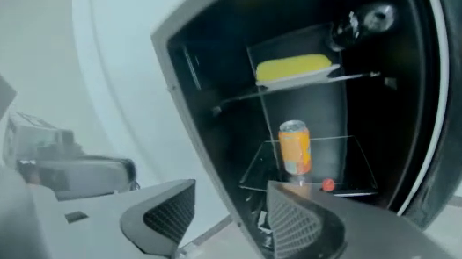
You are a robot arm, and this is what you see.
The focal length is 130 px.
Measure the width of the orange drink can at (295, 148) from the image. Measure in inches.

2.6 inches.

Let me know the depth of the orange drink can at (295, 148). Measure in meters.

0.264 meters.

